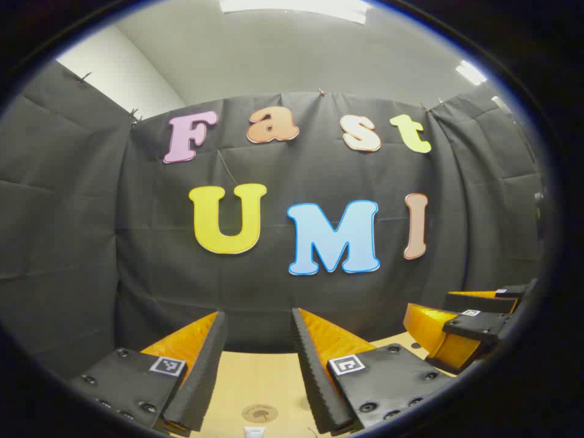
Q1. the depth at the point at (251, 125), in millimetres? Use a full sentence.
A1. Along the camera's viewing axis, the point at (251, 125) is 910 millimeters out.

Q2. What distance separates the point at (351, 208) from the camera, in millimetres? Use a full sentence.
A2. The point at (351, 208) is at a depth of 845 millimeters.

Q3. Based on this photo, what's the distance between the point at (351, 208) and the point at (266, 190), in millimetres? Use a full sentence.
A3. The distance of the point at (351, 208) from the point at (266, 190) is about 393 millimeters.

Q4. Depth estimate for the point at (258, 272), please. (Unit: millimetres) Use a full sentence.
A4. The point at (258, 272) has a depth from the camera of 804 millimeters.

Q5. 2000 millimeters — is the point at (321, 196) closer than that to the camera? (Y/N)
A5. Y

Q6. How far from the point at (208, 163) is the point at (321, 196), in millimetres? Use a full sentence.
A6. The vector from the point at (321, 196) to the point at (208, 163) has a length of 579 millimeters.

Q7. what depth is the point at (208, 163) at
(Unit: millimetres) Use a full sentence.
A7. The camera's distance to the point at (208, 163) comes out to 861 millimeters.

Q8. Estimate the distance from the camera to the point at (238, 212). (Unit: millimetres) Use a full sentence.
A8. From where the picture was taken, the point at (238, 212) is about 837 millimeters away.

